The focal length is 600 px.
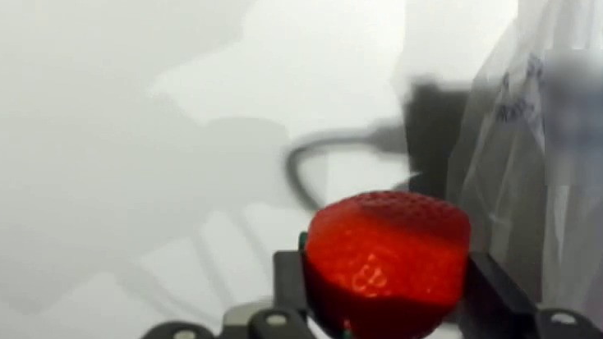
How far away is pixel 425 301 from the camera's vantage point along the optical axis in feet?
0.487

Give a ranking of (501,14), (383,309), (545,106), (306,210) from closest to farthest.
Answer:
1. (383,309)
2. (545,106)
3. (501,14)
4. (306,210)

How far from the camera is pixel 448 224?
0.520ft

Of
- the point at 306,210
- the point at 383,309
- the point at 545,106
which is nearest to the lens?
the point at 383,309

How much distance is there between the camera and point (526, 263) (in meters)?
0.235

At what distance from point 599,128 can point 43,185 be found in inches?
11.69

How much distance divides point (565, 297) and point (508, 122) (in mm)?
74

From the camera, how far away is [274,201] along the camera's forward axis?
32.5cm

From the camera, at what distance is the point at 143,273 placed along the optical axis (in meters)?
0.362

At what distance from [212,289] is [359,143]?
12.8 cm

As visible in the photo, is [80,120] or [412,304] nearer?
[412,304]

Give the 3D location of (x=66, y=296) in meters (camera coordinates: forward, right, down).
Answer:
(0.381, -0.153, 0.083)

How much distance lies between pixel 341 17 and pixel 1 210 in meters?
0.242

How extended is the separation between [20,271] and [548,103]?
1.073 feet

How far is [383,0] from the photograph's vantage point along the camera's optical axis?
0.917 feet

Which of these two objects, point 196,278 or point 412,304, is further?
point 196,278

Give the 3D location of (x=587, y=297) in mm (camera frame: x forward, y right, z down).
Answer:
(216, 101, 46)

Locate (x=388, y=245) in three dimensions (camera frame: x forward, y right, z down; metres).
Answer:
(0.150, 0.021, 0.019)

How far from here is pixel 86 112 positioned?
335mm

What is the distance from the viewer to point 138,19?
311mm

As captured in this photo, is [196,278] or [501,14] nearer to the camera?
[501,14]

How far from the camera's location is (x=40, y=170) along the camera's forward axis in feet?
1.161

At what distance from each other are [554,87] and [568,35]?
0.017m
